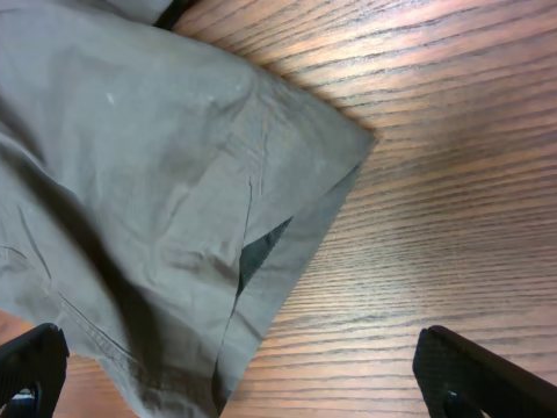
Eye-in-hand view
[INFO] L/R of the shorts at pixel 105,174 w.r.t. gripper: left
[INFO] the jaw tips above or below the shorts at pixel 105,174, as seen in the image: below
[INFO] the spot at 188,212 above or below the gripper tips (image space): above
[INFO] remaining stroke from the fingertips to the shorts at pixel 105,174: 16.7 cm
